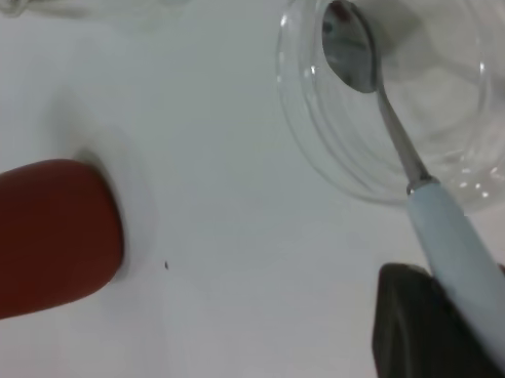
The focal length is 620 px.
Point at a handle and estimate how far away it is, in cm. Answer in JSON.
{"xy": [496, 331], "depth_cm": 9.7}
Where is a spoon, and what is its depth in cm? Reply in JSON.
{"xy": [482, 277], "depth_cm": 10.3}
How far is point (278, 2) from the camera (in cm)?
23.3
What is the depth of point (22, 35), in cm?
47.8
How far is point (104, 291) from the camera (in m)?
0.44
